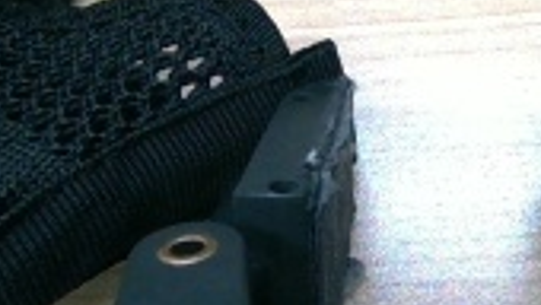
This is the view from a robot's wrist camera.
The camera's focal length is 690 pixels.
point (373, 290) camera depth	11.1 centimeters
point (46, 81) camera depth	11.6 centimeters
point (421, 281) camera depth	11.0 centimeters
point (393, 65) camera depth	12.7 centimeters
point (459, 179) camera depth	11.6 centimeters
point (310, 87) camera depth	9.7 centimeters
